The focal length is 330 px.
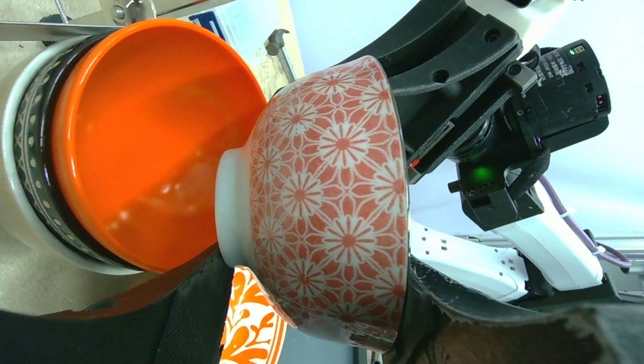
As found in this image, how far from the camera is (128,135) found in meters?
0.154

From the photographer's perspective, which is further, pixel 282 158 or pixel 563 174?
pixel 563 174

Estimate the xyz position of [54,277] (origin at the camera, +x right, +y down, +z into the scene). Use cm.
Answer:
(-15.0, 5.1, 17.8)

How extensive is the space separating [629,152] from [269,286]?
0.748 metres

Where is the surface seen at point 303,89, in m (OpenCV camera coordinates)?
(-0.008, -0.033, 0.113)

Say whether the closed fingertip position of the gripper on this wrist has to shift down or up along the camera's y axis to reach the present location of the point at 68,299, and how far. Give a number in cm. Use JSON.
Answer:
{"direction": "down", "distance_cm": 4.0}

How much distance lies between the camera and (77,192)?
105mm

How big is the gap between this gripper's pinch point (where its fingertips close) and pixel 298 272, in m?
0.051

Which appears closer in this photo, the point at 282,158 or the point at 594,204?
the point at 282,158

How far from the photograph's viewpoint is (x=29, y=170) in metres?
0.110

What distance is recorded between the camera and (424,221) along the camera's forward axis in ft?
2.415

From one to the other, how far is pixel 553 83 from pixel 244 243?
0.744ft

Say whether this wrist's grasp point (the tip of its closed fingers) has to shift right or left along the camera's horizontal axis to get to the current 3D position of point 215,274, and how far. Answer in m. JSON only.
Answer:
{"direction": "left", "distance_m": 0.032}

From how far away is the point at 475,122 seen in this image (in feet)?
0.621

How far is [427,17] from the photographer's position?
178 mm

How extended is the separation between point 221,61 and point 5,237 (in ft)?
0.449

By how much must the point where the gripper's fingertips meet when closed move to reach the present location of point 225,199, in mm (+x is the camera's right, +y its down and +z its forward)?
(-27, -20, -36)

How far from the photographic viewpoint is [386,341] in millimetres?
103

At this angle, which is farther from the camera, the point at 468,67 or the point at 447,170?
the point at 447,170

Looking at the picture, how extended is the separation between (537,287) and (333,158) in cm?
44.1

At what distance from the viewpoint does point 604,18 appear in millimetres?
492

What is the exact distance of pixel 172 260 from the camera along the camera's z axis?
0.469 feet

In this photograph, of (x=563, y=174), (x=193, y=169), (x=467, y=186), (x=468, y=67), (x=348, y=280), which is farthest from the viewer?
(x=563, y=174)

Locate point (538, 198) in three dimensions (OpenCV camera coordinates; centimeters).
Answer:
(20.0, 1.2, 30.6)

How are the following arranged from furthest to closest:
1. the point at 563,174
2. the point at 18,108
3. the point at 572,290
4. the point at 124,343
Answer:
1. the point at 563,174
2. the point at 572,290
3. the point at 18,108
4. the point at 124,343

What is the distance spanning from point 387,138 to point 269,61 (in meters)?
0.407
